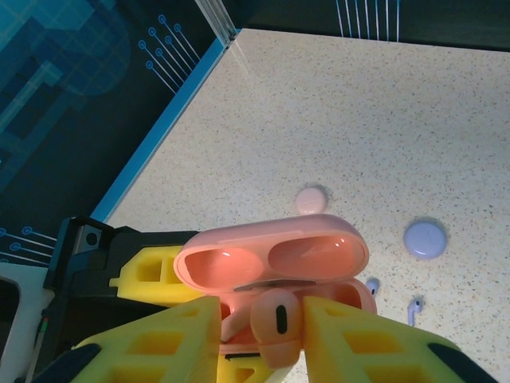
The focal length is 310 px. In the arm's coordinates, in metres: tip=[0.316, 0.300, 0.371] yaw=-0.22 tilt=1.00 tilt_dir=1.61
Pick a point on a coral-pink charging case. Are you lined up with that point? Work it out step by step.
Coral-pink charging case: at (314, 254)
Going straight down, the gripper lands at: (260, 310)
Error right in the image: about 0.017 m
Error up in the image: about 0.016 m
Image right, in the arm's axes = (cos(yaw), sin(yaw)) = (cos(-0.22), sin(-0.22)) = (0.976, -0.218)
Image up, in the arm's axes = (-sin(yaw), cos(yaw)) = (0.218, 0.976)
Move = error right * image right + error up * image up = 0.017 * (0.976, -0.218) + 0.016 * (0.218, 0.976) = (0.020, 0.012) m
Target = tip + move = (0.316, 0.300) + (0.020, 0.012) = (0.336, 0.312) m
Distance to move = sqrt(0.020^2 + 0.012^2) = 0.023 m
Lined up (within 0.02 m)? 0.023 >= 0.02, so no
